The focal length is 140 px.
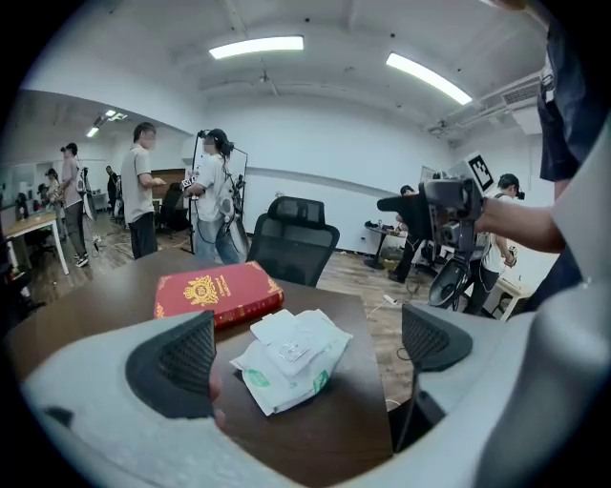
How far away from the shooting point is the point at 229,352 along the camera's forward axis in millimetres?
205

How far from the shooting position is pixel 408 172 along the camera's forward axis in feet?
8.164

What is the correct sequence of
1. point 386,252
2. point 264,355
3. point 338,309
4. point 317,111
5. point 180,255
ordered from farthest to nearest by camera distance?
1. point 386,252
2. point 317,111
3. point 180,255
4. point 338,309
5. point 264,355

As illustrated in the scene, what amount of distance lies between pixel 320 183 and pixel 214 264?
2.638 meters

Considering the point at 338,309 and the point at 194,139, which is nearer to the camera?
the point at 338,309

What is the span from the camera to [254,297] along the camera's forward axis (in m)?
0.301

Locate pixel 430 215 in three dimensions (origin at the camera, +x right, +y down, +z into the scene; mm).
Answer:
(215, -46, 213)

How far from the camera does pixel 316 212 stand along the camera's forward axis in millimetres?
828

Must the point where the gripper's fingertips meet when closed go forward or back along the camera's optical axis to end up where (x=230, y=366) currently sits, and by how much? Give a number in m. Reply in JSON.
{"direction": "forward", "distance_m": 0.070}

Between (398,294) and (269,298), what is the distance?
7.011 feet

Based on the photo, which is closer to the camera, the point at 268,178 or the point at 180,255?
the point at 180,255

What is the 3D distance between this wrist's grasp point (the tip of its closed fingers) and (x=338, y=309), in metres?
0.311

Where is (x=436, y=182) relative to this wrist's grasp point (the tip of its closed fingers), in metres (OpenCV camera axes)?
(0.134, -0.120, 0.014)

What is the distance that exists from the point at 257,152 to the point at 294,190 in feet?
3.556

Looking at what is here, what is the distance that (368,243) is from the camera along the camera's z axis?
10.000ft

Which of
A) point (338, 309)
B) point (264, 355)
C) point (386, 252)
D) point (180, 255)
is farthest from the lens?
point (386, 252)

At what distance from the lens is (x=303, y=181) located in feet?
8.964

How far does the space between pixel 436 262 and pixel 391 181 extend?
6.710 ft

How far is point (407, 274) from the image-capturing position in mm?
2167

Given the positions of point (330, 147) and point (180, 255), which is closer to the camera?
point (180, 255)

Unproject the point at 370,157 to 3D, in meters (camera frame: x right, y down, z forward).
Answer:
(1.184, -1.638, 2.463)

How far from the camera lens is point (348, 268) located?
244.9 centimetres

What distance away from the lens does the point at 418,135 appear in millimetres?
2211

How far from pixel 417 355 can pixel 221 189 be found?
139.0 centimetres

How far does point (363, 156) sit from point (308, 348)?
3.081 metres

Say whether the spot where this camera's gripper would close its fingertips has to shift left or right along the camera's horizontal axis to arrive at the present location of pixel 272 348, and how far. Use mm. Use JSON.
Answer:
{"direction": "left", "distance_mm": 71}

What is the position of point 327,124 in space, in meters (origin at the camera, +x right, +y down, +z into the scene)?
(0.341, -2.249, 2.306)
